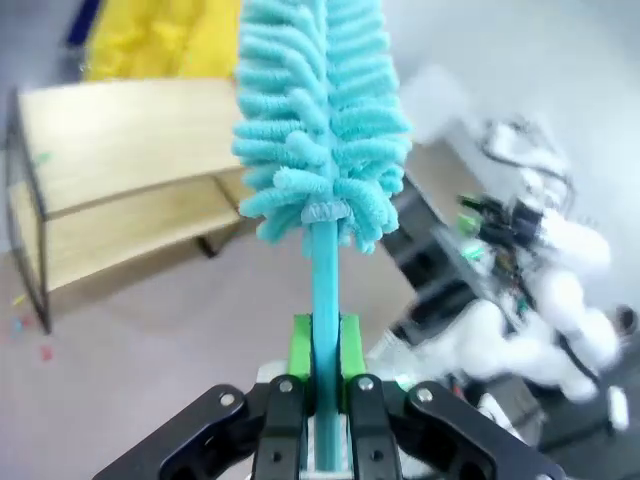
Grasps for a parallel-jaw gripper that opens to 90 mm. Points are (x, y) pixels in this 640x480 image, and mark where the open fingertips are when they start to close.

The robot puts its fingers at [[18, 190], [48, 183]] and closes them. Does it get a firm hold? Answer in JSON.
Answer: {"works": true}

